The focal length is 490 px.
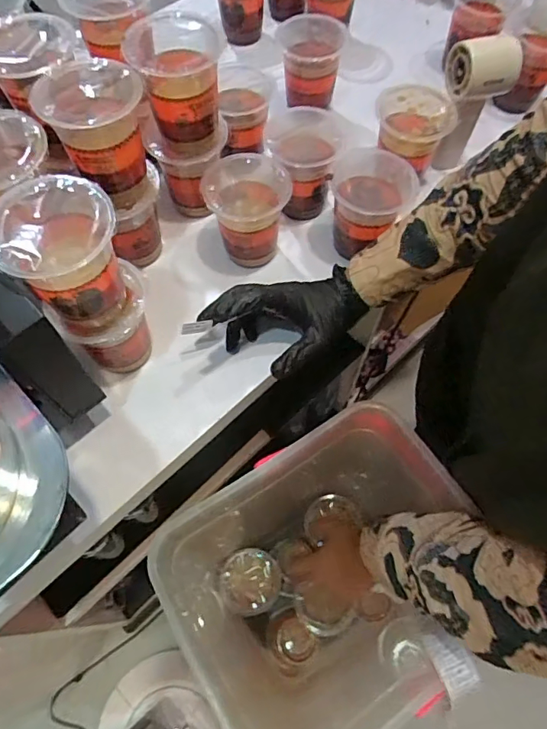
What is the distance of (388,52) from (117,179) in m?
0.533

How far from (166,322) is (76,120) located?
214 mm

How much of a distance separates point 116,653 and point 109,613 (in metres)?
0.253

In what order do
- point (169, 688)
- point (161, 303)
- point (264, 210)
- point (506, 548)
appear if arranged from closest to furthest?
point (506, 548)
point (264, 210)
point (161, 303)
point (169, 688)

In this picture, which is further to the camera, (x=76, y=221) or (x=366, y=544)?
(x=366, y=544)

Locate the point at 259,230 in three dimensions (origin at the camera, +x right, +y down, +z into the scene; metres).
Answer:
(-0.015, -0.141, 0.517)

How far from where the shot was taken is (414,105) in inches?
22.29

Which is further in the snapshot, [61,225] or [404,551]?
[404,551]

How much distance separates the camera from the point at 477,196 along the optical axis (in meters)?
0.425

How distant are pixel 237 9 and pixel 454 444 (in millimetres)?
668

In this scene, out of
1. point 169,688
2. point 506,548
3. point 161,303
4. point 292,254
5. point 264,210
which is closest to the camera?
point 506,548

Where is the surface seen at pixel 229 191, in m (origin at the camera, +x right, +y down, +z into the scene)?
(-0.048, -0.190, 0.539)

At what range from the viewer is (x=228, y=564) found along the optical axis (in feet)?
2.477

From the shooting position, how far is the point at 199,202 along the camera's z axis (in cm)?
58.4

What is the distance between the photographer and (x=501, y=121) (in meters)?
0.694

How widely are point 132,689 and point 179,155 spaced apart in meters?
1.146

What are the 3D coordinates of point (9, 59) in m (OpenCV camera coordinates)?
(-0.230, -0.266, 0.429)

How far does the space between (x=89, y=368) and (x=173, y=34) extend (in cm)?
33.1

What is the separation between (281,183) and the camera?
0.505 m

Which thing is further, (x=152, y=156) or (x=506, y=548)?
(x=152, y=156)

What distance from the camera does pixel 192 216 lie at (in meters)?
0.605

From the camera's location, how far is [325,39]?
60.7 cm

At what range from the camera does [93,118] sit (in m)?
0.403
